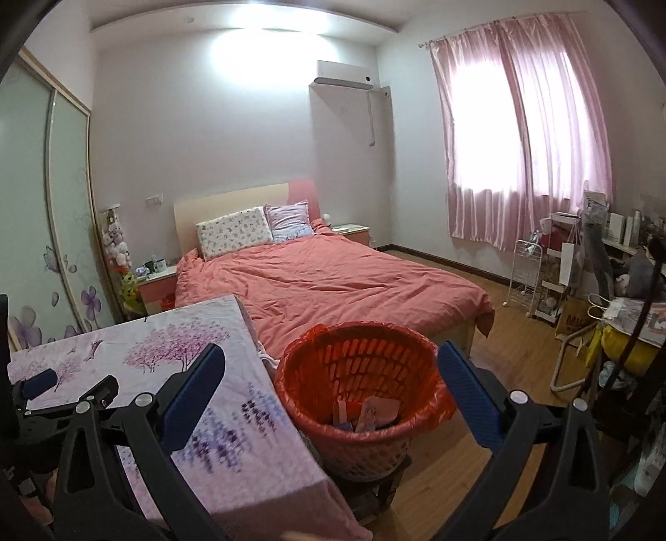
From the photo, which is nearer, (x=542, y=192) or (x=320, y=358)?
(x=320, y=358)

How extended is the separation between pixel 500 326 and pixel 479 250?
1.052 meters

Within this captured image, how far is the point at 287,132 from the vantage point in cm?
240.4

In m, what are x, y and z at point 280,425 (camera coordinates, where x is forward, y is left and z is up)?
(0.273, 0.066, -0.193)

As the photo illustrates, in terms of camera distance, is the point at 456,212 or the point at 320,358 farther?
the point at 456,212

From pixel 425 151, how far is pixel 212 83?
244.3 cm

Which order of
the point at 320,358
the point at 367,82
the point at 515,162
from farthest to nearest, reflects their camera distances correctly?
1. the point at 367,82
2. the point at 515,162
3. the point at 320,358

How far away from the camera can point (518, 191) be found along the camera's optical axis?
5.527ft

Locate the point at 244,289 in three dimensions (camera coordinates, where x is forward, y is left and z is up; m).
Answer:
(1.375, 0.500, -0.103)

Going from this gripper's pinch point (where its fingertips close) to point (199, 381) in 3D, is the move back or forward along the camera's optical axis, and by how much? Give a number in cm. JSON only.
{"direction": "back", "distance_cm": 4.6}

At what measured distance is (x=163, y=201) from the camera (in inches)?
77.61

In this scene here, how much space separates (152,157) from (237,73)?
4.021ft

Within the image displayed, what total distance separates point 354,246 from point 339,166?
1.314 metres

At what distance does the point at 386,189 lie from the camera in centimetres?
320.6

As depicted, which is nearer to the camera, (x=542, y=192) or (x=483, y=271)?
(x=542, y=192)

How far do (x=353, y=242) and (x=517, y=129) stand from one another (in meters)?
1.789

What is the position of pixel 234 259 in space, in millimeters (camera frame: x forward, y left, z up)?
(1953, 797, 96)

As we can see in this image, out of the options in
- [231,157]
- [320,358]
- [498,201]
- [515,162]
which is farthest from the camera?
[231,157]

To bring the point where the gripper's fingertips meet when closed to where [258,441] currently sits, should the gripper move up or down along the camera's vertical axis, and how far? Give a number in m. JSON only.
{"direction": "down", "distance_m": 0.167}

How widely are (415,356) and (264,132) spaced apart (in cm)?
258.0

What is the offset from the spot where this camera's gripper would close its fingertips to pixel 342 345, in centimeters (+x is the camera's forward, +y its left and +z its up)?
(37.3, -1.7, -11.3)

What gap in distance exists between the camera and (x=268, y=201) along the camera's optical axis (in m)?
2.408

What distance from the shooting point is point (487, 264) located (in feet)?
7.390

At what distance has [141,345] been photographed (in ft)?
1.441

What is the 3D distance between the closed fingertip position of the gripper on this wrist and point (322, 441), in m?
0.223

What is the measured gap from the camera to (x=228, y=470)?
204 mm

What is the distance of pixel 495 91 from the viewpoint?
1519mm
